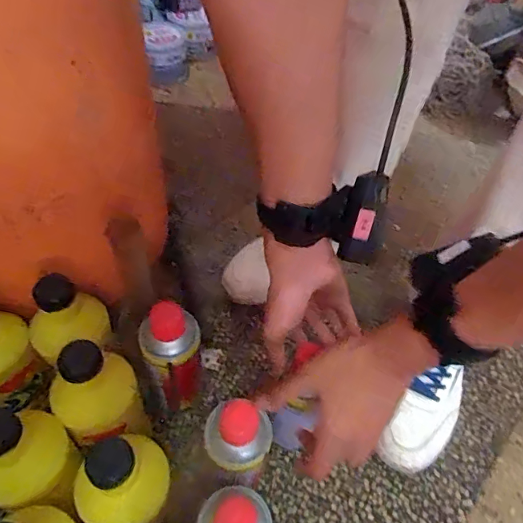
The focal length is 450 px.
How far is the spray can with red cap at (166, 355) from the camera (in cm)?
52.2
